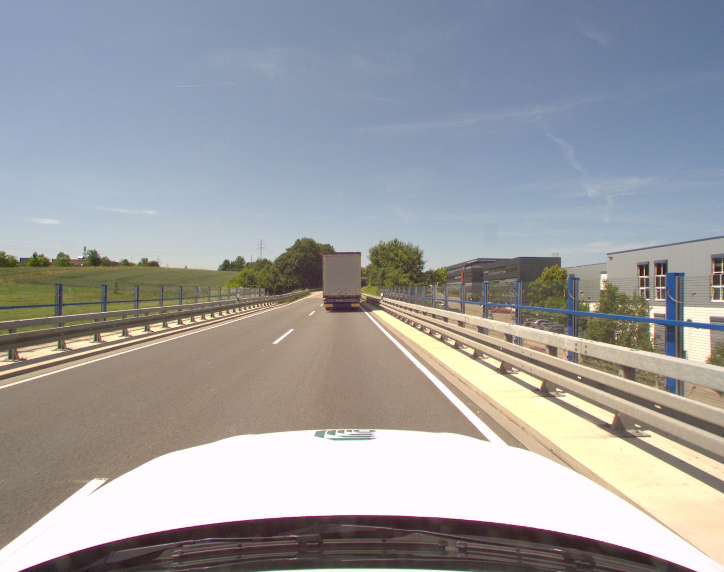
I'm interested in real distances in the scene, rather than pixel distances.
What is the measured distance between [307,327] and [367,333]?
10.6 ft

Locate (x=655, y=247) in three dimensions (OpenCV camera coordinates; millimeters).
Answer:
(39947, -5210, 54218)

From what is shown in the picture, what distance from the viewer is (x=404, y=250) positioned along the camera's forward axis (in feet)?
192

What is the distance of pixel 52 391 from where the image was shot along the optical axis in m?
5.39

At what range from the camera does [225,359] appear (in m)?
8.13

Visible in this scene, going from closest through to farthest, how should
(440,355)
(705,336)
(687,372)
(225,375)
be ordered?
(687,372) → (225,375) → (440,355) → (705,336)

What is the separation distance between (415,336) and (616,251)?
208 ft

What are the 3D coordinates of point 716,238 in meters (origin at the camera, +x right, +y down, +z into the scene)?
(40.23, -5.37, 45.49)

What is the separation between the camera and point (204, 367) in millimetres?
7261

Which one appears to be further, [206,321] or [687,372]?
[206,321]

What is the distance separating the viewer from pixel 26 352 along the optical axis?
8185mm

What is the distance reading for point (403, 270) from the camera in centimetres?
5416

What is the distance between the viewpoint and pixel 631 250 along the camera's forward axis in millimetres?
58525

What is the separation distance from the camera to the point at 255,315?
22378 mm

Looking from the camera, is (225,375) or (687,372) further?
(225,375)

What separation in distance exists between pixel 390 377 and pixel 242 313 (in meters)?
18.1

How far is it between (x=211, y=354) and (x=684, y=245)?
198 ft

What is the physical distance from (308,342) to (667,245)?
58.9 meters

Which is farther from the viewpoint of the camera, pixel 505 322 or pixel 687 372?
pixel 505 322

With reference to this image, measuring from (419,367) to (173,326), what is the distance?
36.5 feet

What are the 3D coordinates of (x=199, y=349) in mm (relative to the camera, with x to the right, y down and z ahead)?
(-4175, 1609, 9368)

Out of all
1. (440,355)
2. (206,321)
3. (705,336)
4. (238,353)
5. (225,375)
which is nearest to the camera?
(225,375)

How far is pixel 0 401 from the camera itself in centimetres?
495
